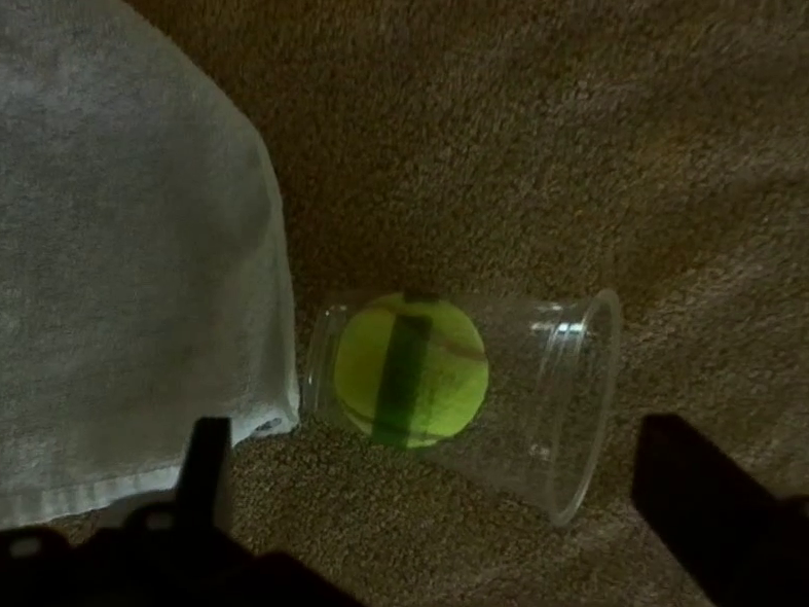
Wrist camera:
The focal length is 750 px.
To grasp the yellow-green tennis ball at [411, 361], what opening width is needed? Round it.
0.06 m.
